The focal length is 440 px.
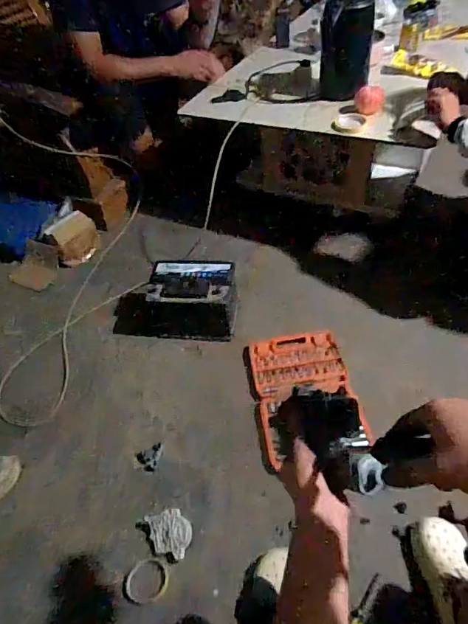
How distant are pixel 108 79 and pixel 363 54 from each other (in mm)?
819

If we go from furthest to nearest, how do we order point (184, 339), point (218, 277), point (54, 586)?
point (184, 339)
point (218, 277)
point (54, 586)

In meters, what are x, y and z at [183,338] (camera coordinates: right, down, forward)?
(-0.157, 0.084, 1.373)

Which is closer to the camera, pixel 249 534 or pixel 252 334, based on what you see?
pixel 249 534

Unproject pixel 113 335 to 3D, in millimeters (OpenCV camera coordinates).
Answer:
(-384, 74, 1404)

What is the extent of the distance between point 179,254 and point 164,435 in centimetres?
86.9

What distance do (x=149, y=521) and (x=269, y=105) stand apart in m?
1.20

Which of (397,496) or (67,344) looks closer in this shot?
(397,496)

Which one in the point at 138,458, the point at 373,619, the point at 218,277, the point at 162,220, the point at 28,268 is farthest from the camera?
the point at 162,220

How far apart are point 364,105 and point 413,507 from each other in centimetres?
102.4

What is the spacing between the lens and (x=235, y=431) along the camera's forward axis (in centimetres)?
114.6

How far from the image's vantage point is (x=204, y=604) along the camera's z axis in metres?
0.90

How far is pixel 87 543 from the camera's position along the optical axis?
0.99 m

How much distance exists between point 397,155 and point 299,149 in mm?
472

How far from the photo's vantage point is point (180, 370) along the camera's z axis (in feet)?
4.23

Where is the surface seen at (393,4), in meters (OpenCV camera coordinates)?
(0.618, -1.194, 1.714)

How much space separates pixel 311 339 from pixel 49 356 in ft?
2.63

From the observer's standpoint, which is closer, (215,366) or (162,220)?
(215,366)

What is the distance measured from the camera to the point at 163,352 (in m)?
1.34

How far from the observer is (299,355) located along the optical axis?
4.120 feet

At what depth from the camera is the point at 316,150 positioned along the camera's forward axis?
5.011 feet

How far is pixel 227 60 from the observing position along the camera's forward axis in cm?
225.2

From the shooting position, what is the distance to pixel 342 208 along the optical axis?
1635mm
